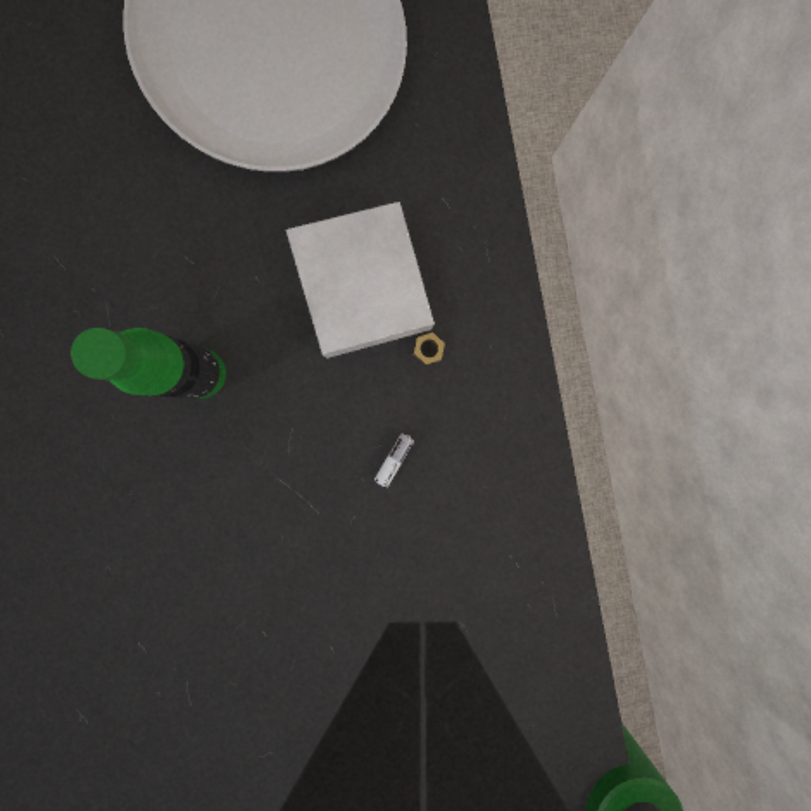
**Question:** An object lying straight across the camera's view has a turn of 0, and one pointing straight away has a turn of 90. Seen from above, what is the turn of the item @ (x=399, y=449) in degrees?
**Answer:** Approx. 60 degrees

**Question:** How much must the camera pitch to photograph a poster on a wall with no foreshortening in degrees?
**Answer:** Approx. 88 degrees

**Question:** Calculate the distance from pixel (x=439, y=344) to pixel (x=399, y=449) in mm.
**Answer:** Approx. 102mm

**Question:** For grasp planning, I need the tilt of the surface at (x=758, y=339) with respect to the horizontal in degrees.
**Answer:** Approx. 90 degrees

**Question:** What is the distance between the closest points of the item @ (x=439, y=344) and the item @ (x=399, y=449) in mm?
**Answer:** Approx. 66mm

